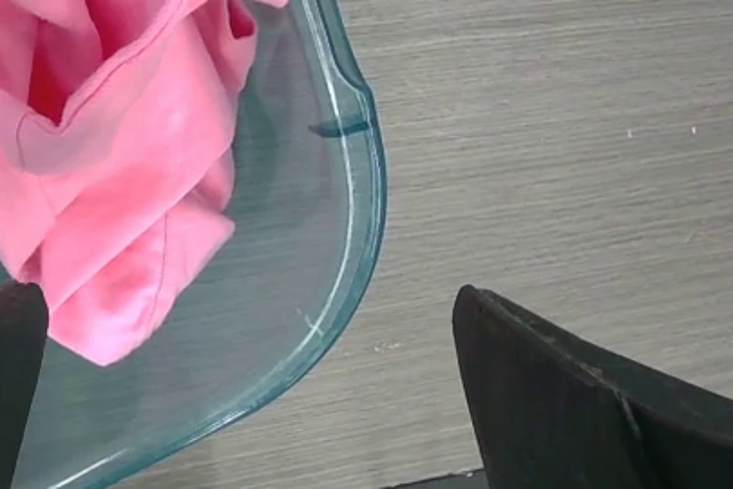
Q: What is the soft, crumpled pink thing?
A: A piece of fabric
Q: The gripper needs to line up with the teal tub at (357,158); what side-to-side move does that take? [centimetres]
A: Right by 3.1 cm.
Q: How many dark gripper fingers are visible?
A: There are two dark gripper fingers.
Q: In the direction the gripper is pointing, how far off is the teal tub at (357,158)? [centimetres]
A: Roughly 6.2 cm.
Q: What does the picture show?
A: A crumpled pink cloth lies in a translucent teal container on a grey wood-grain surface, with dark gripper fingers at the edges.
